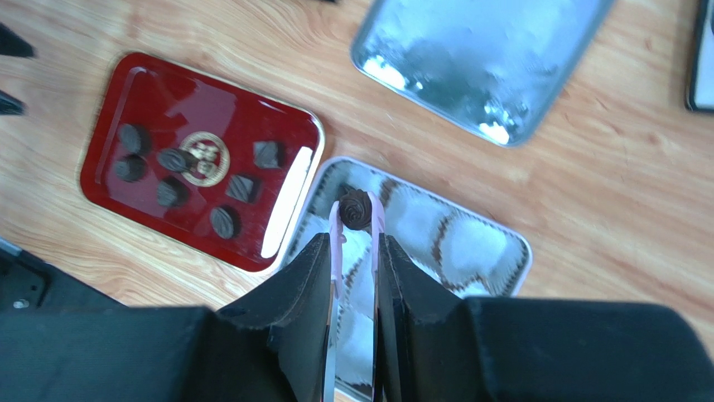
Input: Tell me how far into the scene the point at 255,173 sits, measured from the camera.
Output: Close to 0.362 m.
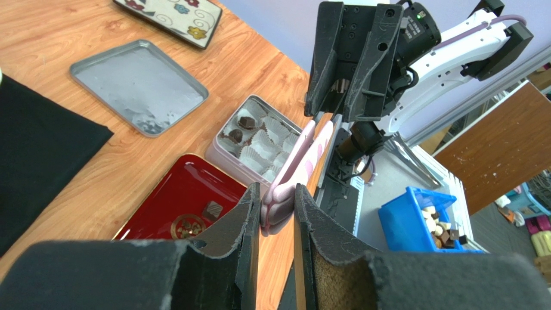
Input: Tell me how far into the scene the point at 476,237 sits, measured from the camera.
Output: Close to 2.623 m.
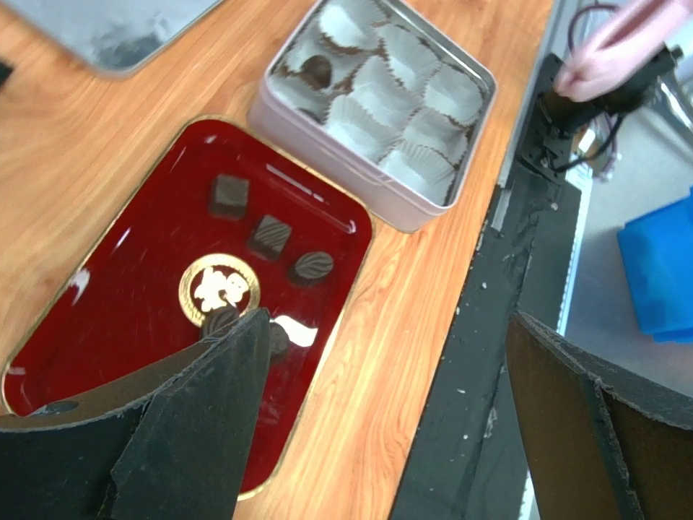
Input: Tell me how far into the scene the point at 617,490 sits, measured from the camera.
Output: Close to 0.071 m.
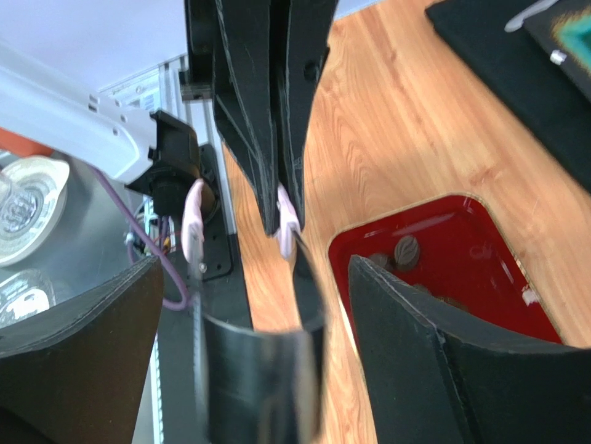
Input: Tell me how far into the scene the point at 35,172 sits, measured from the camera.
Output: Close to 0.607 m.
